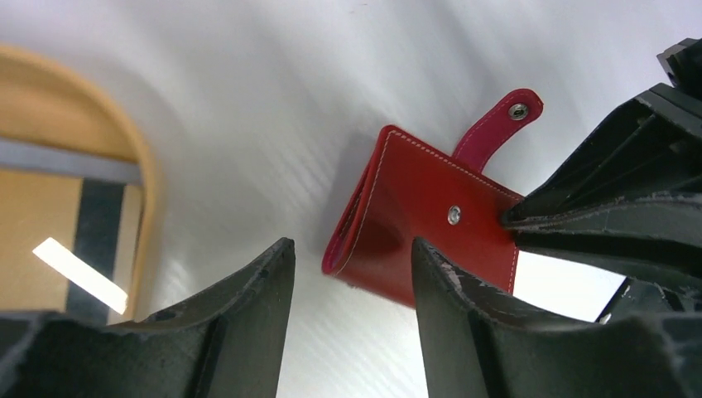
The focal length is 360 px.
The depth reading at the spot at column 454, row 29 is 19.1 cm.
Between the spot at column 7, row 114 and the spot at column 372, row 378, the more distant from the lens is the spot at column 372, row 378.
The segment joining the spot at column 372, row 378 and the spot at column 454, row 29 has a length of 18.7 cm.
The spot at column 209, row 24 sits 14.6 cm from the camera.
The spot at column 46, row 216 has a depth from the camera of 12.8 cm.
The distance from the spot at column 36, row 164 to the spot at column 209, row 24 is 8.3 cm.
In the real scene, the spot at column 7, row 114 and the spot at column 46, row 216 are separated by 3.7 cm, point to point.
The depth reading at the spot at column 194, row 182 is 14.7 cm.
